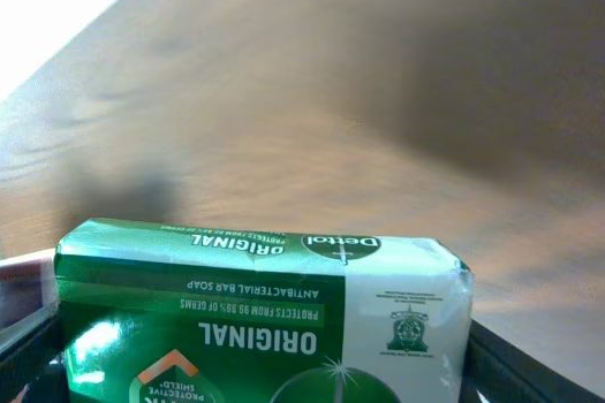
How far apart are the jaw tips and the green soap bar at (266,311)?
2.6 cm.
